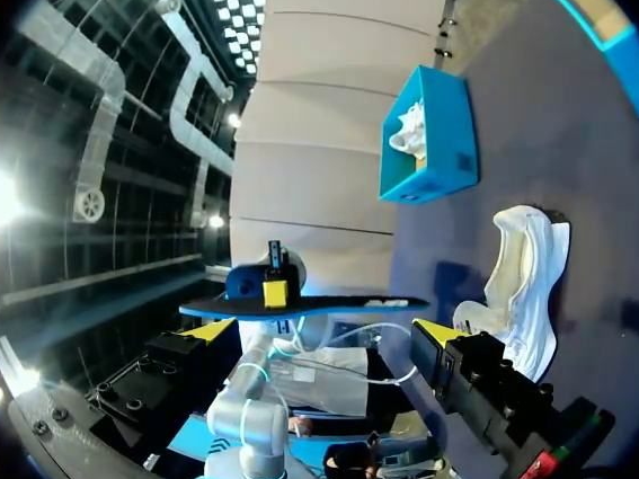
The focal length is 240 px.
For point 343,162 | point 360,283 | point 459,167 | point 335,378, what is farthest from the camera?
point 360,283

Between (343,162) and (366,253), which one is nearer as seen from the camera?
(343,162)

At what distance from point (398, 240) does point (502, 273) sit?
69.9cm

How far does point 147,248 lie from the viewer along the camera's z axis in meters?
4.046

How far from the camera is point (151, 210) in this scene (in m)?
4.012

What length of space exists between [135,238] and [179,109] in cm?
282.0

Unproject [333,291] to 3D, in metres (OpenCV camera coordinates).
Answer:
(0.126, 0.489, 2.205)

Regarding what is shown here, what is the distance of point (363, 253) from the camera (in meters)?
2.098

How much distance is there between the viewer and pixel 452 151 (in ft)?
1.406

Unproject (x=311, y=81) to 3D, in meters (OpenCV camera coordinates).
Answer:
(-0.088, -1.547, 1.963)

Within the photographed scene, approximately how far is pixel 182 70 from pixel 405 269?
5479 mm

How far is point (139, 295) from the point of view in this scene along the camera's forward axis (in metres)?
3.746

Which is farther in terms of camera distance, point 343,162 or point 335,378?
point 343,162

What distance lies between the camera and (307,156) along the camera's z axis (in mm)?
1876

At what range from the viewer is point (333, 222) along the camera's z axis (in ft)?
6.656

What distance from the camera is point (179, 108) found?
3.855 meters

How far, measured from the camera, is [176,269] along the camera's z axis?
5.049m

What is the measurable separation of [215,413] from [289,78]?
2.510m

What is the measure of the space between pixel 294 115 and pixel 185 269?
5.109 m

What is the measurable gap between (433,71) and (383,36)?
1.994 meters

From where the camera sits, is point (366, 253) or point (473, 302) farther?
point (366, 253)

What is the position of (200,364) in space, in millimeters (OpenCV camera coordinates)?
(-45, 47, 72)

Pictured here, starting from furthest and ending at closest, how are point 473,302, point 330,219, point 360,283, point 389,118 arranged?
point 360,283
point 330,219
point 389,118
point 473,302
